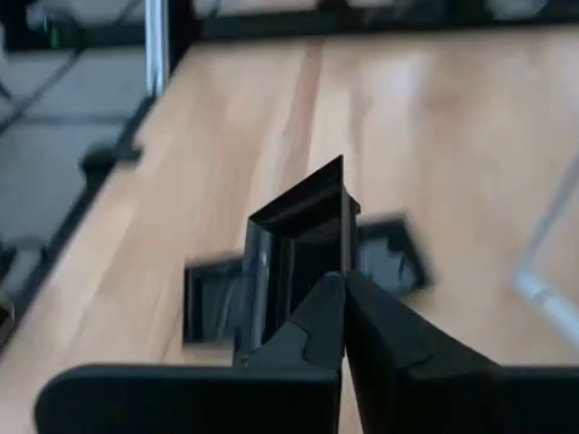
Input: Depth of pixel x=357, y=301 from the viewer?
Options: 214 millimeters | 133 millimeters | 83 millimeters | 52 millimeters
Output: 83 millimeters
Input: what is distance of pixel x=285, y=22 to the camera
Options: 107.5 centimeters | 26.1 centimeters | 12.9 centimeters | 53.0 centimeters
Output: 53.0 centimeters
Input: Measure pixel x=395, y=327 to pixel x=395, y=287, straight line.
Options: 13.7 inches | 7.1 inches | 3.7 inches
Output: 7.1 inches
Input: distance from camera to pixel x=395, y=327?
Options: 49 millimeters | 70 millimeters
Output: 70 millimeters
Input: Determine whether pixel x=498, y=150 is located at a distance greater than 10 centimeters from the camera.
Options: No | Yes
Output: Yes
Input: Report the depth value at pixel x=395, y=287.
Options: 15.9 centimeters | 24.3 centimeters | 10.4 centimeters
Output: 24.3 centimeters
